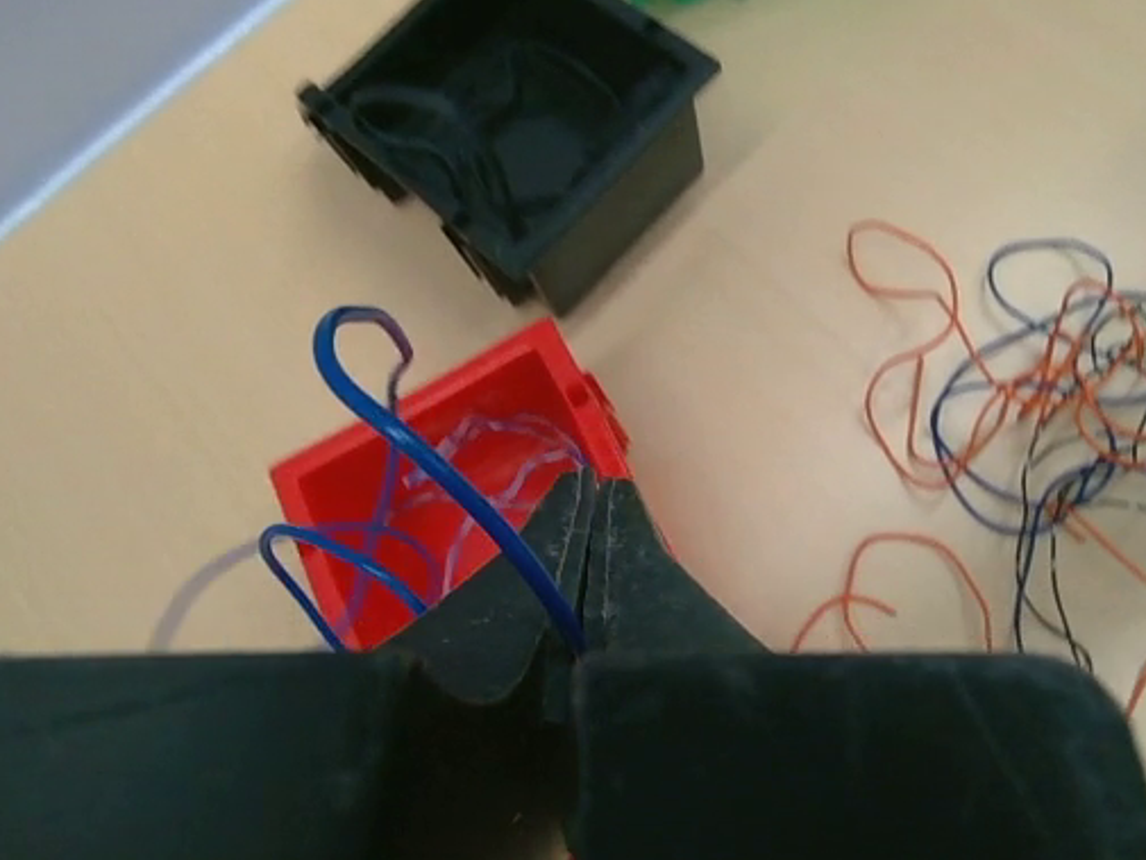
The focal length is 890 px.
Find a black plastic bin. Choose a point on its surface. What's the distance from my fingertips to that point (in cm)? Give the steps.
Where the fingertips would meet: at (598, 491), depth ~ 14.9 cm
Black plastic bin: at (523, 98), depth ~ 45.1 cm
Forward = object depth - fingertip depth = 45.1 - 14.9 = 30.2 cm
Right of the fingertips ~ -5.0 cm
Down from the fingertips ~ -16.7 cm
Distance = sqrt(forward**2 + right**2 + down**2) = sqrt(30.2**2 + (-5.0)**2 + (-16.7)**2) = 34.9 cm
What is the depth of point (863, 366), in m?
0.38
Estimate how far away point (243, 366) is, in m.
0.43
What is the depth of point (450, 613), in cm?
8.8
